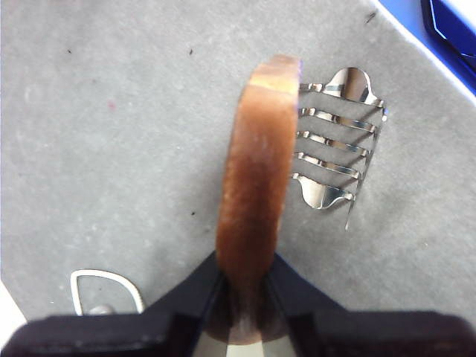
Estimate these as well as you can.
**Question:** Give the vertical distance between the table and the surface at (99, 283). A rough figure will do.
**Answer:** 0 centimeters

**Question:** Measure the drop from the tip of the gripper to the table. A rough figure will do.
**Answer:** 17 centimeters

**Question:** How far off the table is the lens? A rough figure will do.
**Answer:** 27 centimeters

